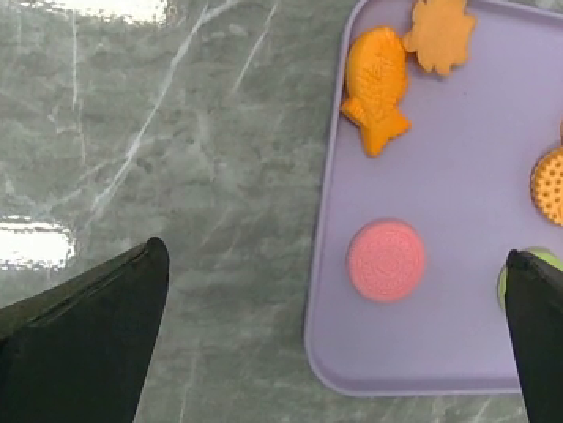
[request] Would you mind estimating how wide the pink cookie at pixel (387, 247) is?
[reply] 0.044 m
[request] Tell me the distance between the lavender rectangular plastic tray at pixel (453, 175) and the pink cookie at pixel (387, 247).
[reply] 0.055 m
